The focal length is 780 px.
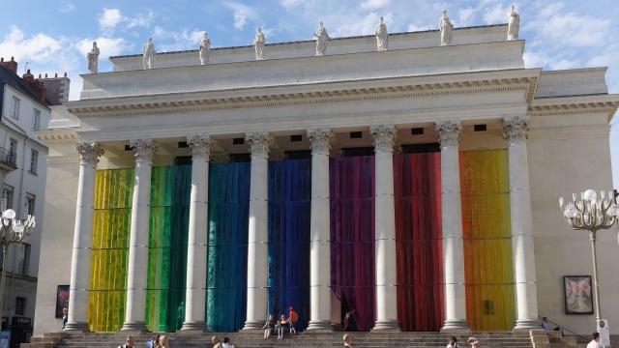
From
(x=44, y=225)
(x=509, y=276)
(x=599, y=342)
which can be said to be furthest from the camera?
(x=44, y=225)

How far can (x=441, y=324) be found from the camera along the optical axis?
33594mm

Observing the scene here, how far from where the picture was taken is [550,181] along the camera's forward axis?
3606 cm

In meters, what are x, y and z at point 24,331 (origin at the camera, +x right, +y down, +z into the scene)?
(-16.95, 9.36, 46.53)

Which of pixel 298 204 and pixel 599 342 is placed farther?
pixel 298 204

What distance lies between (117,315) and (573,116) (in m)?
23.1

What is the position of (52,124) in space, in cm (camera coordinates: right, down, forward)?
(-1365, -265, 4156)

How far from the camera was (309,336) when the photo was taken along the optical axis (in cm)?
3181

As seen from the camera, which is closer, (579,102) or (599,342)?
(599,342)

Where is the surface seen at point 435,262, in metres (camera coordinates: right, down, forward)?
(5.46, 3.83, 33.84)

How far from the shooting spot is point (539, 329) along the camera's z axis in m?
30.9

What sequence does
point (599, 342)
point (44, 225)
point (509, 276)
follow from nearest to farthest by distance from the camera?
point (599, 342) < point (509, 276) < point (44, 225)

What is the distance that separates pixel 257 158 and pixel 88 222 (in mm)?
8634

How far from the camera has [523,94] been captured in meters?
33.6

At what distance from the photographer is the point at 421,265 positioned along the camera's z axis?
34000mm

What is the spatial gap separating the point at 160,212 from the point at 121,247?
8.18ft

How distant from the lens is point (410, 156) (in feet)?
115

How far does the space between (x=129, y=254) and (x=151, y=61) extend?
9.63 meters

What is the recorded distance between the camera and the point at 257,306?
33.6 metres

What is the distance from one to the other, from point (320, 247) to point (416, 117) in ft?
23.1

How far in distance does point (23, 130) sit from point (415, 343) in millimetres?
29649

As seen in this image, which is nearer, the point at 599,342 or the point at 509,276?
the point at 599,342

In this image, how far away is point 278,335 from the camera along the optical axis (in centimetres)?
3195
